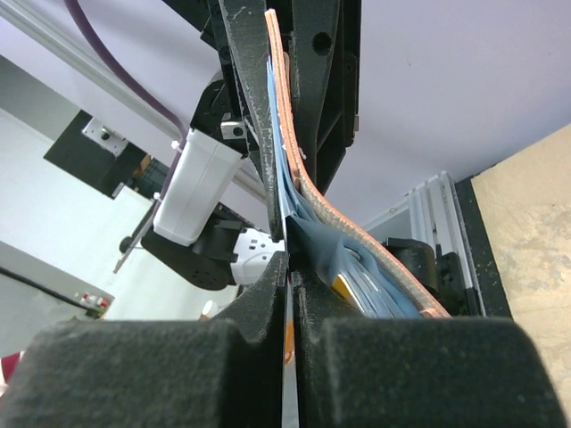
Q: I'd like the distance from the camera to the spot at [421, 243].
[a] 95 centimetres
[b] 45 centimetres
A: [b]
Q: Which object lies further away from the lens, the spot at [113, 235] or the spot at [250, 280]?
[a] the spot at [250, 280]
[b] the spot at [113, 235]
A: [b]
Q: Give the depth of the spot at [123, 192] relative to the camera.
[a] 295 centimetres
[b] 778 centimetres
[c] 479 centimetres
A: [a]
Q: Looking at this photo, what's the depth of the spot at [28, 128]?
[a] 138 centimetres
[b] 1012 centimetres
[c] 267 centimetres
[d] 520 centimetres
A: [c]
